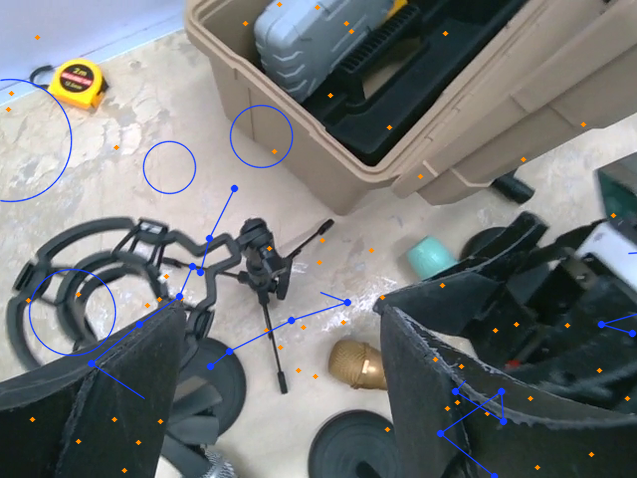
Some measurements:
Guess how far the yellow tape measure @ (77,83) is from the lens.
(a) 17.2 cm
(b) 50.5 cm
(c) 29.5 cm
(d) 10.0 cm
b
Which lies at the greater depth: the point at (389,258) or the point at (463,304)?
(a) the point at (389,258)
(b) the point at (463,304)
a
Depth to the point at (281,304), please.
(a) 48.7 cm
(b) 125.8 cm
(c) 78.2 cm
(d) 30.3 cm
a
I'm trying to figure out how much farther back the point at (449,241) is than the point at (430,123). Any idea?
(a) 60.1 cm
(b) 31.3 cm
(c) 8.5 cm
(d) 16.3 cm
d
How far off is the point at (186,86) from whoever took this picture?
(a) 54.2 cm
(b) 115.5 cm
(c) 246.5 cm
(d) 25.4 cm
a
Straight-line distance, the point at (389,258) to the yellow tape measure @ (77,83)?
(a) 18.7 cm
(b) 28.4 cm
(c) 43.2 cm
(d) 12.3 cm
c
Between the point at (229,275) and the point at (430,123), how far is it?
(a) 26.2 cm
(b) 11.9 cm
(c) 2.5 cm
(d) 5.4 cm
a
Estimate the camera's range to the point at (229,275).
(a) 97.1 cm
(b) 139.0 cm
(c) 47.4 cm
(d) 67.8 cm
c
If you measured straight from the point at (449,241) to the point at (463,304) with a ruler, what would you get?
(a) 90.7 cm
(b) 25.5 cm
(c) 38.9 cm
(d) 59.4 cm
b
